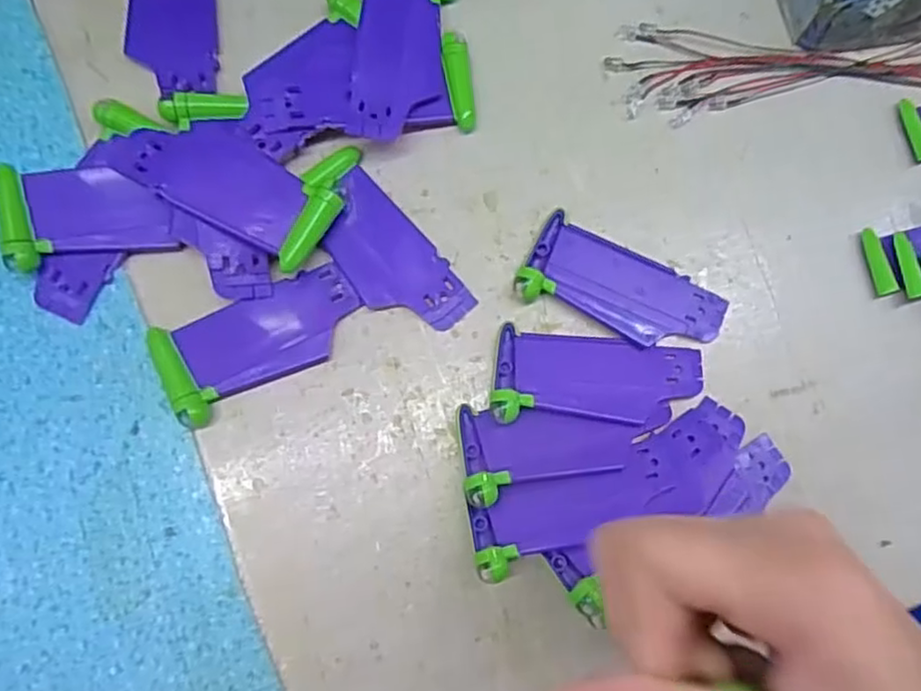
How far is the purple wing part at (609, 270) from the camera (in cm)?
30.0
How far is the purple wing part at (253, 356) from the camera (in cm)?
28.4
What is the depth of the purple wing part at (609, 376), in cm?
29.0
